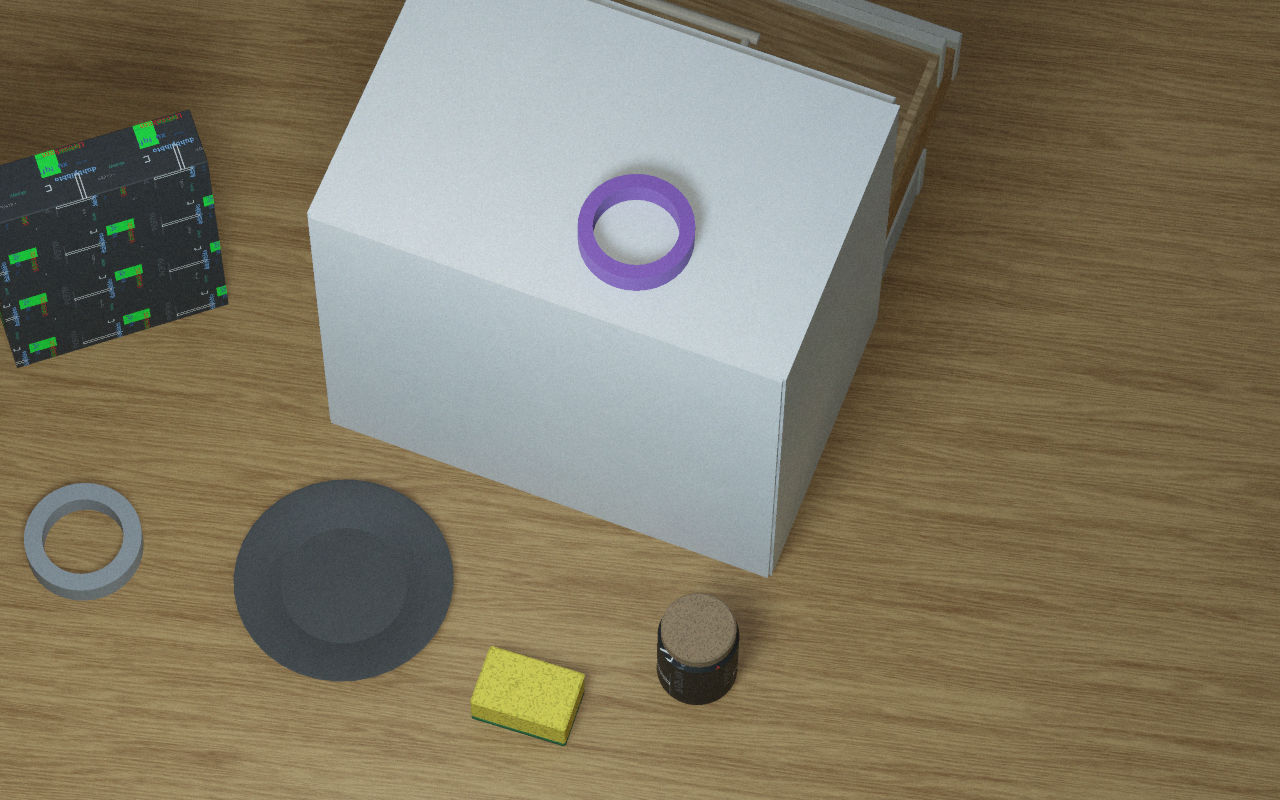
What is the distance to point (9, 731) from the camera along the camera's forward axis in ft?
15.781

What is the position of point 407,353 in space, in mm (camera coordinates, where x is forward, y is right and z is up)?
(4740, -211, 42)

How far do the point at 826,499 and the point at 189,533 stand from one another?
0.599m

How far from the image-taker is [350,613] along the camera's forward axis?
485.8 centimetres

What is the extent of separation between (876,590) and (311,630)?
0.528 m

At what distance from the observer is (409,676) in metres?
4.836

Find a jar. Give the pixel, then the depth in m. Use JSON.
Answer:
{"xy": [697, 649], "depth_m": 4.738}

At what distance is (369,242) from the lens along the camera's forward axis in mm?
4563

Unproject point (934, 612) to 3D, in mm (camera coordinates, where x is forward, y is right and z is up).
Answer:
(4867, 274, -198)

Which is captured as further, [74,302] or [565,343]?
[74,302]

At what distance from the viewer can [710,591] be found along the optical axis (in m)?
4.874

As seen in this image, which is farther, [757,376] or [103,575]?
[103,575]

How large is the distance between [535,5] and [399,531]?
0.544m

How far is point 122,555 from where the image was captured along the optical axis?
4.860 meters

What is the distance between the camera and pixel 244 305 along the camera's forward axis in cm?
499.9

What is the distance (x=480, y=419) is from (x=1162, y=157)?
0.750 metres

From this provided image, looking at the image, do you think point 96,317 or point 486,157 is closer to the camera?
point 486,157

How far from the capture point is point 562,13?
4654 millimetres
